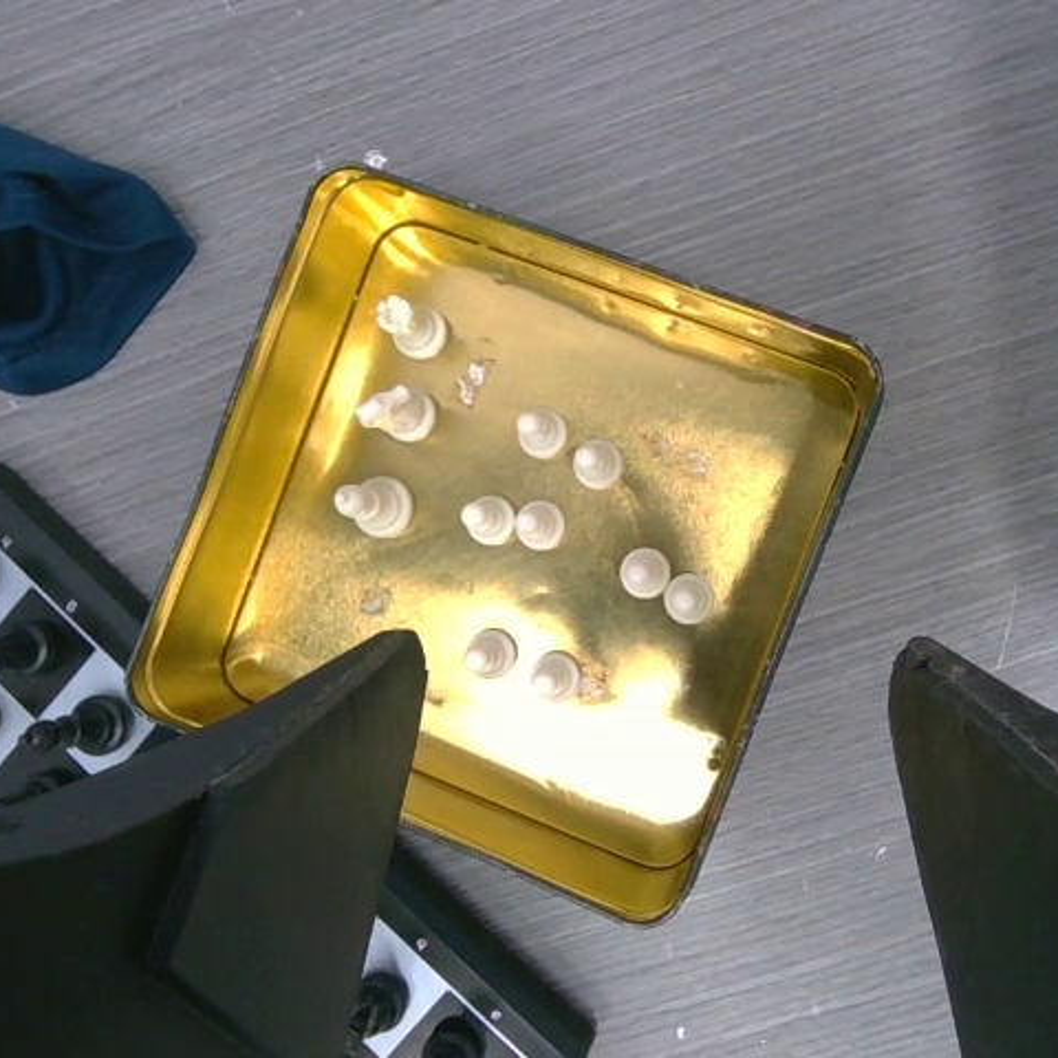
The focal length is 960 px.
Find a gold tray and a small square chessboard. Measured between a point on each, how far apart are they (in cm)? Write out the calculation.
Gold tray: at (578, 783), depth ≈ 31.0 cm
Small square chessboard: at (1, 622), depth ≈ 31.3 cm
Difference in the image plane ≈ 19.9 cm
Depth difference = 31.3 - 31.0 = 0.3 cm
Distance = sqrt(difference in the image plane^2 + depth difference^2) = sqrt(19.9^2 + 0.3^2) = 19.9 cm
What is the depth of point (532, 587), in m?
0.311
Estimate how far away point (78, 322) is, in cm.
32.2
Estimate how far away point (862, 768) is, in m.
0.304
